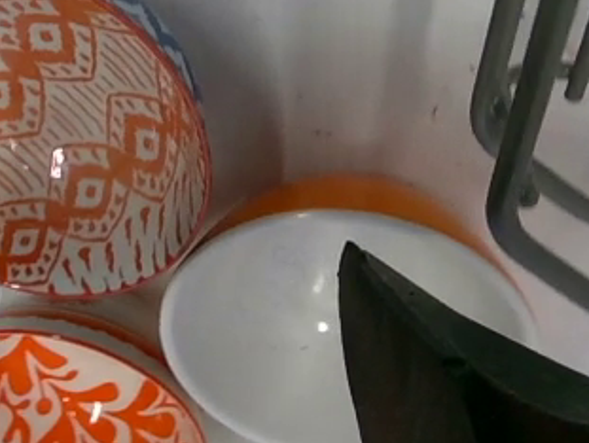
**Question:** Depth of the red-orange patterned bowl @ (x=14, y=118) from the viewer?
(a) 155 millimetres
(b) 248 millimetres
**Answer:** (b)

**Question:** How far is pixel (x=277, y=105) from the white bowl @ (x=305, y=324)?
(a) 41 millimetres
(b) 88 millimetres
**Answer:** (b)

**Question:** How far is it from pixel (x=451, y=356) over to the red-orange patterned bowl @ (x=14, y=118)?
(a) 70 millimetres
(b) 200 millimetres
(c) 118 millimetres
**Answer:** (b)

